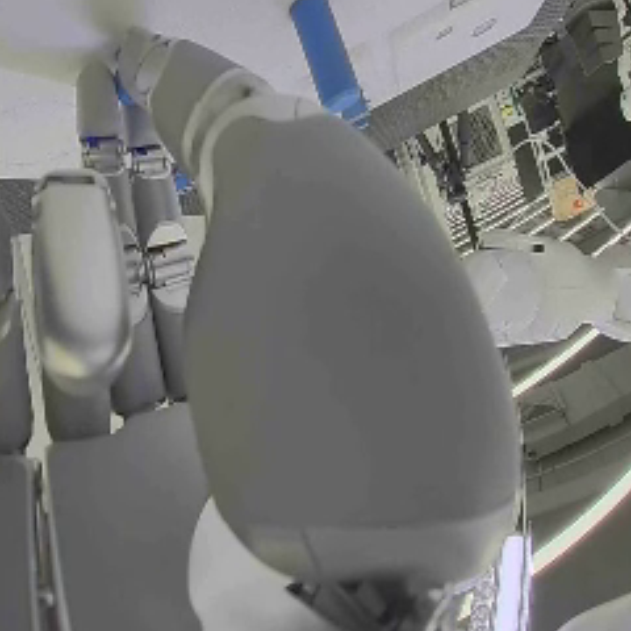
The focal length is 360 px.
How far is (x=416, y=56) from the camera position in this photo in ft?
0.819

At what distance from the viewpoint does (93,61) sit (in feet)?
0.328

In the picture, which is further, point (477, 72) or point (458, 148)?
point (458, 148)

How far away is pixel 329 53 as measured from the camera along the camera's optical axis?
11.6cm

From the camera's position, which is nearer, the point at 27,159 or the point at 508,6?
the point at 27,159

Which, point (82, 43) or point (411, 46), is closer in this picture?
point (82, 43)

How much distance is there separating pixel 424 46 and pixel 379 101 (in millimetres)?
92

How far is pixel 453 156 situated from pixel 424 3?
2.298ft

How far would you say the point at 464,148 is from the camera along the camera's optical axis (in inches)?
30.61

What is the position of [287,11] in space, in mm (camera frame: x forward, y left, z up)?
(133, 8, 107)

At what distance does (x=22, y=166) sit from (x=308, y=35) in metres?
0.181

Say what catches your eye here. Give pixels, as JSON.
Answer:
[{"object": "small blue peg", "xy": [127, 98]}]

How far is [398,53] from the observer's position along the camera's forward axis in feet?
0.757

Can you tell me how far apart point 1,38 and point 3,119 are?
6.1 cm

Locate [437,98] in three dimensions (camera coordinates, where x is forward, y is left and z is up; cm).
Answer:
(44.7, -18.0, 22.5)

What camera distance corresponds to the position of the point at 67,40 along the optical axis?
0.279 ft

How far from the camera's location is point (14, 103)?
104mm

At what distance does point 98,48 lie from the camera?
3.85 inches
